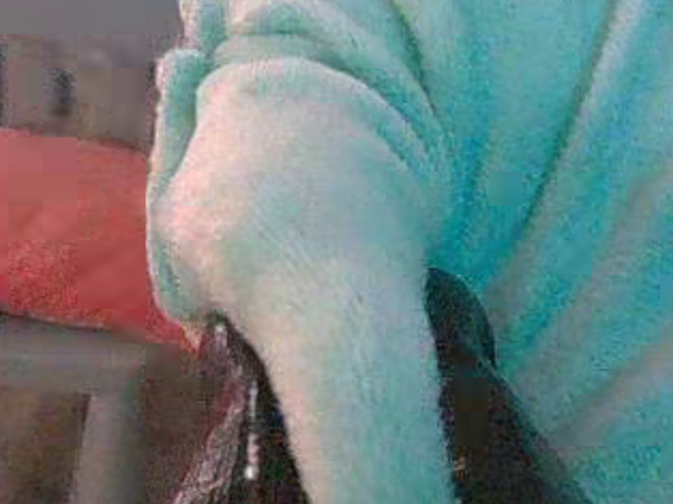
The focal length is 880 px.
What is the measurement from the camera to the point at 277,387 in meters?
0.065

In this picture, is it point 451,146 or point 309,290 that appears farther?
point 451,146

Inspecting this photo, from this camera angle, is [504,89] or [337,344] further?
[504,89]

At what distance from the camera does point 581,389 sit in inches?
4.01

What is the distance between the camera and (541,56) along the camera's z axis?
0.108 m

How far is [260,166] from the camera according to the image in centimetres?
7.5

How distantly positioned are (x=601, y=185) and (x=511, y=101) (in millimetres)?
15

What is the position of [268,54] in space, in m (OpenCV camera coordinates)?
(-0.008, -0.024, 0.105)

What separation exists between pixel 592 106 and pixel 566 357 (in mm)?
30

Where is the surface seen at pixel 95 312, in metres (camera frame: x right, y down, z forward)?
(-0.209, 0.052, 0.746)

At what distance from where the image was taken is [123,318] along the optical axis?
75.3cm

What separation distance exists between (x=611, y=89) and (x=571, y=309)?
27 mm

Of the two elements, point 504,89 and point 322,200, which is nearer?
point 322,200

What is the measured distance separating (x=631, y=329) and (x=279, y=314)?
54mm

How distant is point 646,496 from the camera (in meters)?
0.096

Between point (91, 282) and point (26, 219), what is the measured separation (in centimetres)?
8.2

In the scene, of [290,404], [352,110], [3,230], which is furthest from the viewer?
[3,230]

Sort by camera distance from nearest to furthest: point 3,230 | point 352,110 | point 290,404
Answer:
point 290,404 < point 352,110 < point 3,230

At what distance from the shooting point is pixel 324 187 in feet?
0.240

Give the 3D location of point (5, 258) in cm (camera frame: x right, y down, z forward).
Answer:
(-28.2, 0.6, 72.7)

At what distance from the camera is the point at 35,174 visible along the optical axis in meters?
0.804

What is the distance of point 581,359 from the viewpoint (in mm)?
103

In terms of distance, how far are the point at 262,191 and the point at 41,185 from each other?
77.1cm
